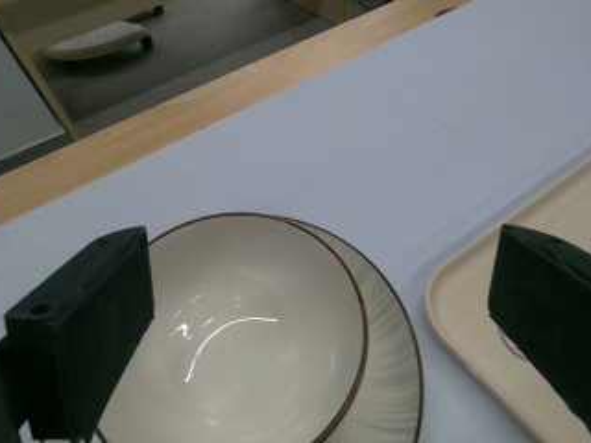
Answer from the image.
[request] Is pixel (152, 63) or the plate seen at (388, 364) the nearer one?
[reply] plate seen at (388, 364)
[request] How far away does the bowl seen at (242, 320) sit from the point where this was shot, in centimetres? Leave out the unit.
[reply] 23.4
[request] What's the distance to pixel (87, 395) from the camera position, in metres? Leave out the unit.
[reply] 0.067
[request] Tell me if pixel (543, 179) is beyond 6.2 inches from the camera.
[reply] Yes.
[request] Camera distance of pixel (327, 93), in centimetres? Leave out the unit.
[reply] 37.5
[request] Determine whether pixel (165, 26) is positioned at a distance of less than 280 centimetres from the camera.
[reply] Yes.
